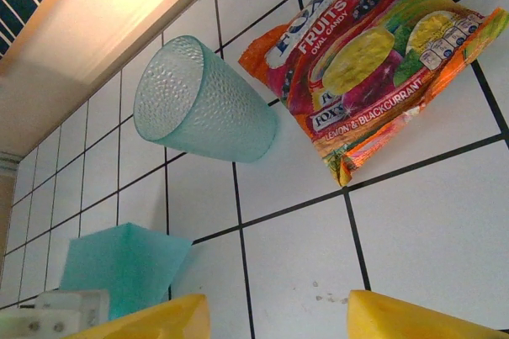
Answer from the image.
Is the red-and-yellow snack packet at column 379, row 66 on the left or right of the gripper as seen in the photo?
Pretty sure it's right.

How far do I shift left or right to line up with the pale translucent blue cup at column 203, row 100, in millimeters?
It's 43 millimeters to the left.

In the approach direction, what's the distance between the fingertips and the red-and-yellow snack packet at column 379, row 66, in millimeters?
Around 152 millimeters forward.

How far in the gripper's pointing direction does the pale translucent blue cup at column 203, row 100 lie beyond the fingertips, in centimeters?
Approx. 13.9 centimeters.

